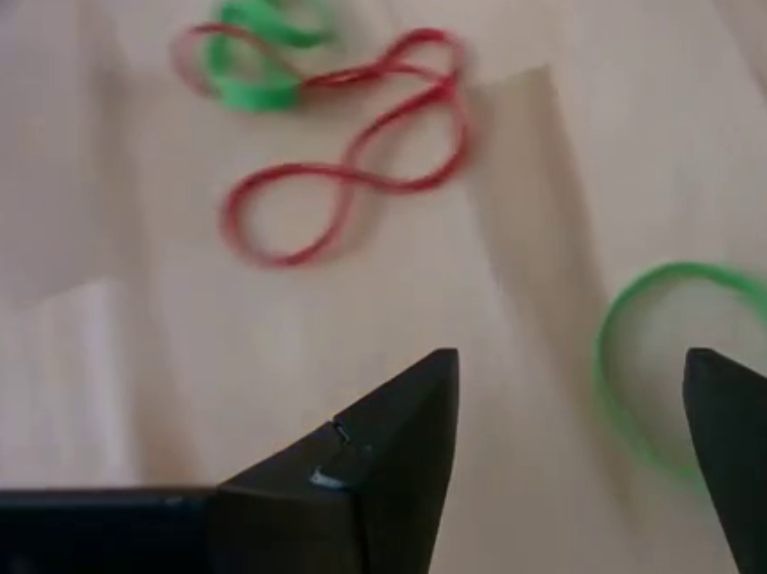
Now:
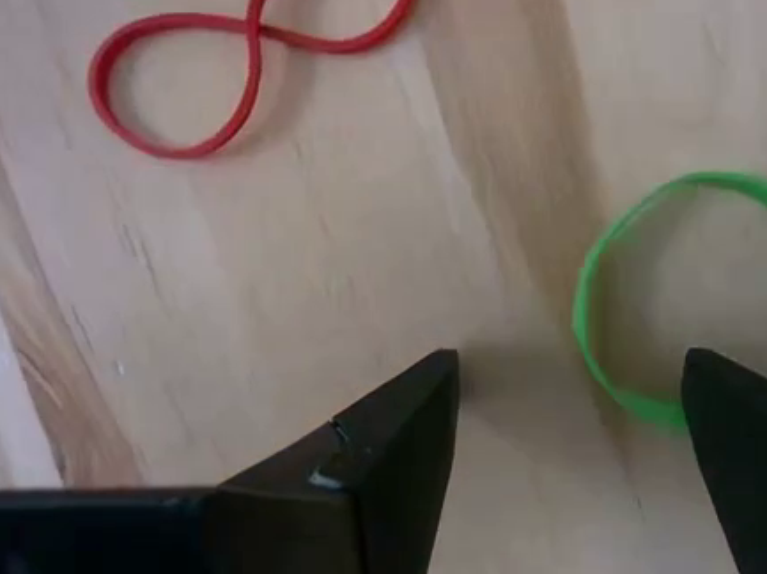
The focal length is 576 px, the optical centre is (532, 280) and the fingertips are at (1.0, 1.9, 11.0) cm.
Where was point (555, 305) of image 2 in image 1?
[564, 372]
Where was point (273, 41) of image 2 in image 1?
[359, 183]
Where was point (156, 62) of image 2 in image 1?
[274, 197]
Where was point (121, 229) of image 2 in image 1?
[228, 317]
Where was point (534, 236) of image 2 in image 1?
[549, 318]
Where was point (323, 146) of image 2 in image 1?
[388, 258]
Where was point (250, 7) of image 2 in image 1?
[345, 160]
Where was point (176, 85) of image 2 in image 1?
[285, 214]
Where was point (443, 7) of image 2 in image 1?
[486, 159]
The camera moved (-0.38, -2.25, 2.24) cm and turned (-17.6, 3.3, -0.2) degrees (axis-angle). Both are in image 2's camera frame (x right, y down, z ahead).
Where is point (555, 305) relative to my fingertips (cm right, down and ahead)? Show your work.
Match in image 1: (564, 372)
Lens distortion: small
Without the rotation = (564, 372) rotated by (17.6, -3.3, 0.2) degrees = (530, 194)
Disparity in y = 194 − 305 = -111 px
Pixels from centre = 194 − 280 = -86 px
Depth = (focal length × move down − pixels from centre × move ahead) / disparity = (576 × (-2.25) − (-86) × 2.24) / (-111) = (-1296 − (-192.64)) / (-111) = -1103.36 / (-111) = 9.9 cm
Right of the camera = (x − centre x) × depth / focal length = (555 − 532) × 9.9 / 576 = 0.4 cm
Down from the camera = (y − centre y) × depth / focal length = (305 − 280) × 9.9 / 576 = 0.4 cm
From the fingertips = (right, down, depth) − fingertips = (0.4, 0.4, 9.9) − (1.0, 1.9, 11.0) = (-0.6, -1.5, -1.1) cm
Between the fingers? maybe
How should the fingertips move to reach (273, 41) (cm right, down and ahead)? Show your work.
Match in image 1: (359, 183)
Lens distortion: small
Without the rotation = (359, 183) rotated by (17.6, -3.3, 0.2) degrees = (301, -21)
Disparity in y = -21 − 41 = -62 px
Pixels from centre = -21 − 280 = -301 px
Depth = (focal length × move down − pixels from centre × move ahead) / disparity = (576 × (-2.25) − (-301) × 2.24) / (-62) = (-1296 − (-674.24)) / (-62) = -621.76 / (-62) = 10.0 cm
Right of the camera = (x − centre x) × depth / focal length = (273 − 532) × 10.0 / 576 = -4.5 cm
Down from the camera = (y − centre y) × depth / focal length = (41 − 280) × 10.0 / 576 = -4.1 cm
From the fingertips = (right, down, depth) − fingertips = (-4.5, -4.1, 10.0) − (1.0, 1.9, 11.0) = (-5.5, -6.0, -1.0) cm
Between the fingers? no
